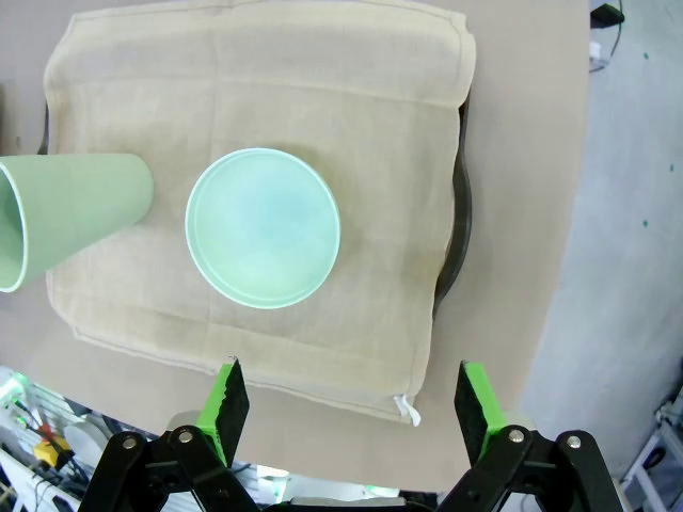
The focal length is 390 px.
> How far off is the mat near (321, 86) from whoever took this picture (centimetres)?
About 27.4 centimetres.
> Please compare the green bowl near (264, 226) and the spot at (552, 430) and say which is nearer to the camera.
The green bowl near (264, 226).
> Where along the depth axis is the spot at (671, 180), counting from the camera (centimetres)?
About 101.7 centimetres.
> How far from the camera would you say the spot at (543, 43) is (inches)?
About 9.7 inches.
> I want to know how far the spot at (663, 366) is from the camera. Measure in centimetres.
About 122.7 centimetres.
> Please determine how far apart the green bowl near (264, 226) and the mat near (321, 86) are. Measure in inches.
About 4.6 inches.
